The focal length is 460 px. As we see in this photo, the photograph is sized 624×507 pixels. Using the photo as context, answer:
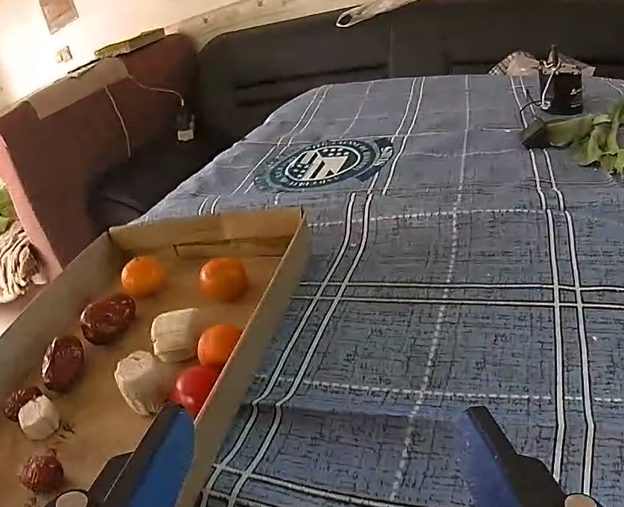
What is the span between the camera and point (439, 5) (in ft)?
4.067

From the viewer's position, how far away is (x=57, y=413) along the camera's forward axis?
9.58 inches

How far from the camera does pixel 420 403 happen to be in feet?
0.706

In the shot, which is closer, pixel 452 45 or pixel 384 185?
pixel 384 185

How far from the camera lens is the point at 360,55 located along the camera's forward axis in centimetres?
138.0

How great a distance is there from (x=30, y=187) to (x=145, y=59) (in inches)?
27.19

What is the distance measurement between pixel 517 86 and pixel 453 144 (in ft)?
0.783

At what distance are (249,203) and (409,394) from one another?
285 millimetres

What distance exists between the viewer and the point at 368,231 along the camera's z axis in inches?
14.00

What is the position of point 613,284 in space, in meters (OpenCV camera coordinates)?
(0.191, 0.016, 0.244)

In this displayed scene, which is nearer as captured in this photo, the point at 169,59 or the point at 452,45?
the point at 452,45

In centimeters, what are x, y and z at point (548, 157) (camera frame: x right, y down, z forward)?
(22.8, -9.7, 39.6)

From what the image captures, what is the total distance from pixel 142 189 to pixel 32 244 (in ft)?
1.742

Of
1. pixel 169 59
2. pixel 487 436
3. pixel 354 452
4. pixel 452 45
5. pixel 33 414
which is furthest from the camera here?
pixel 169 59

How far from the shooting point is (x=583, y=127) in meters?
0.413

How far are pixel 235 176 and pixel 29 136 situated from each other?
116.3cm

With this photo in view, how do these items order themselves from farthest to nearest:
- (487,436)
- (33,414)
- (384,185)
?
(384,185), (33,414), (487,436)

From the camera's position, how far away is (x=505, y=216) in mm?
310

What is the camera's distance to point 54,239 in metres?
1.426

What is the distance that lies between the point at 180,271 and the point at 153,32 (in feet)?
5.629

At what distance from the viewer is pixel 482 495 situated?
0.281 ft

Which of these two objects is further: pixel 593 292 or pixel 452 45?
pixel 452 45

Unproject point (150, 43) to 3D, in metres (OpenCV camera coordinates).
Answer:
(-0.668, -0.878, 1.672)
